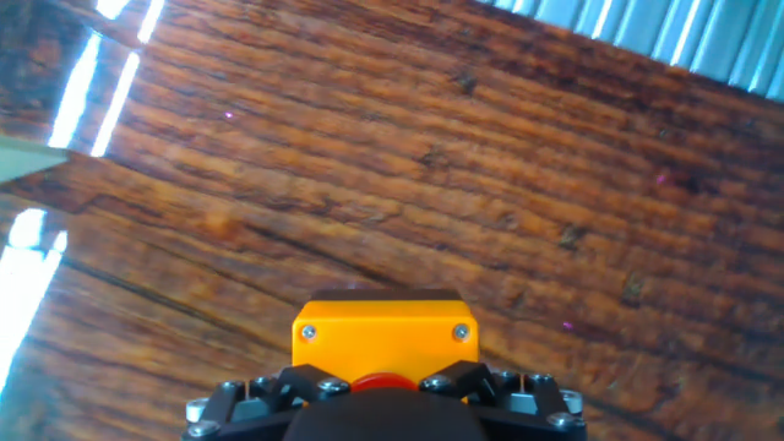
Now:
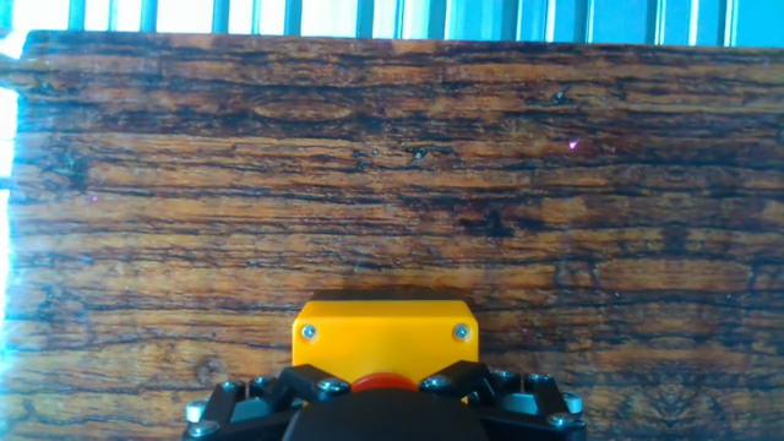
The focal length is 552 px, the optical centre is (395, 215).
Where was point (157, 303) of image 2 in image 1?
[460, 187]
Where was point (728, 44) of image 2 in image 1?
out of view
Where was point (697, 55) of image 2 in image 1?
out of view
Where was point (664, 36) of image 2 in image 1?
out of view
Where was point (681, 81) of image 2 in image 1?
out of view
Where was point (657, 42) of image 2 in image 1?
out of view
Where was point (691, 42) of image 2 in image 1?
out of view
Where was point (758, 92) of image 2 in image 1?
out of view
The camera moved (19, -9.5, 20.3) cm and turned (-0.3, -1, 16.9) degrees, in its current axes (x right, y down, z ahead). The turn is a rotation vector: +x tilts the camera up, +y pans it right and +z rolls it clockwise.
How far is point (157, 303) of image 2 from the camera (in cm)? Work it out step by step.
Same point in image 1: (460, 187)
Lens distortion: small
Corrected for the turn = (460, 187) rotated by (0.3, 1, -16.9) degrees = (458, 165)
Parallax in x = 458 - 157 = 301 px
Pixels from centre = 458 - 395 = 63 px
Depth = (focal length · move right - pixels from centre · move ahead) / parallax = (552 · 19 - 63 · 20.3) / 301 = (10488 - 1278.9) / 301 = 9209.1 / 301 = 30.6 cm
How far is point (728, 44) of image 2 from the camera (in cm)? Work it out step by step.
Same point in image 1: out of view, so can't triangulate
Depth by eye ≈ 30.9 cm
